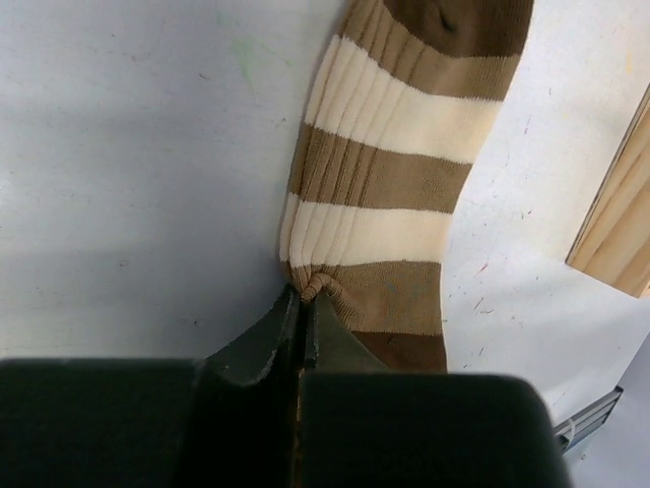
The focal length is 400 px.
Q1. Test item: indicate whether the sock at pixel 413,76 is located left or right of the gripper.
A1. Right.

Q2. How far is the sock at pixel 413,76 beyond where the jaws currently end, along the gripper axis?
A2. About 1.9 inches.

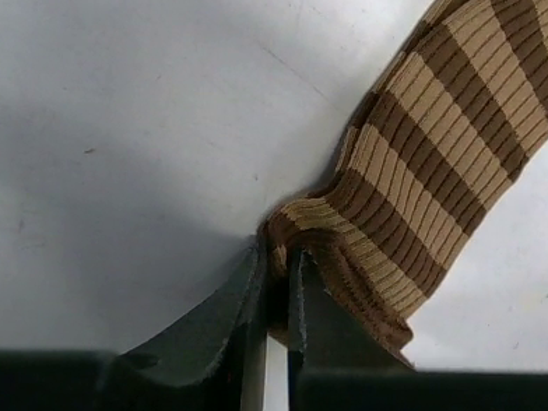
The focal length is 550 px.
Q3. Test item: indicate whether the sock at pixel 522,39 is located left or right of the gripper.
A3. Right.

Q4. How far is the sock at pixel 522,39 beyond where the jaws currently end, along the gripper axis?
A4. About 2.5 inches.

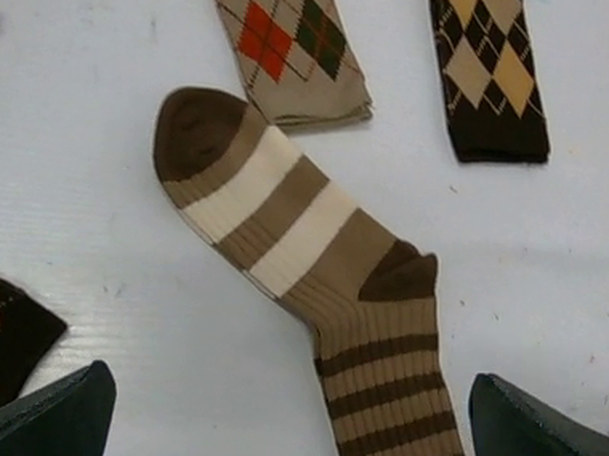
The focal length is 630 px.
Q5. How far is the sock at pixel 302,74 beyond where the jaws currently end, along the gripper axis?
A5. About 10.6 inches.

